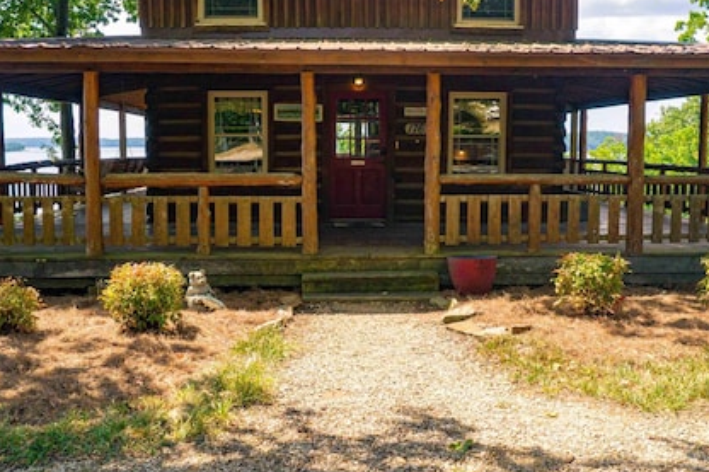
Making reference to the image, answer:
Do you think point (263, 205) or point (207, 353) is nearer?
point (207, 353)

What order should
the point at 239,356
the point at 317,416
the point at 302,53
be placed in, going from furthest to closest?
the point at 302,53 > the point at 239,356 > the point at 317,416

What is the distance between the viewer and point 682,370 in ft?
20.4

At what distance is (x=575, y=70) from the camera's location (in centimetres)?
914

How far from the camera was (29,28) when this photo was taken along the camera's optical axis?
22.6m

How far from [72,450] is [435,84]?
21.7 feet

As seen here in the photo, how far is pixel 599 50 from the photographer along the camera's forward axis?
29.3 ft

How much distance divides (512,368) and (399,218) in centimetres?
641

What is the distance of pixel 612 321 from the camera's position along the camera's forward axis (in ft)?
25.8

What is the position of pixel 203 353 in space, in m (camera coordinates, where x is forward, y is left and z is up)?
(6.77, 1.58, -1.22)

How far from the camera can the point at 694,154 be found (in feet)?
111

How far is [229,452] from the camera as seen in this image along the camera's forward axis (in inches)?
184

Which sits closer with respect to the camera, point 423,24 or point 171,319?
point 171,319

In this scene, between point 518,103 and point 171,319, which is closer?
point 171,319

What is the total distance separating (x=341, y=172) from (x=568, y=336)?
20.3 feet

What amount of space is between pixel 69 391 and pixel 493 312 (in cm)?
497

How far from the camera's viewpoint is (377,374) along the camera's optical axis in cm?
638

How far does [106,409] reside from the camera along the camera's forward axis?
5.31 meters

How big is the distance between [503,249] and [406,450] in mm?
5585

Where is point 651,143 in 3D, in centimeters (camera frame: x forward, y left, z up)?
(3557, -1658, 516)

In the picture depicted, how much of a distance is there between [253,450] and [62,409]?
1756 mm

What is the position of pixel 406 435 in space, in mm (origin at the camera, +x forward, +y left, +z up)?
(4993, -396, -1517)

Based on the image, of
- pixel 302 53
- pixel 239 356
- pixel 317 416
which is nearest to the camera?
pixel 317 416
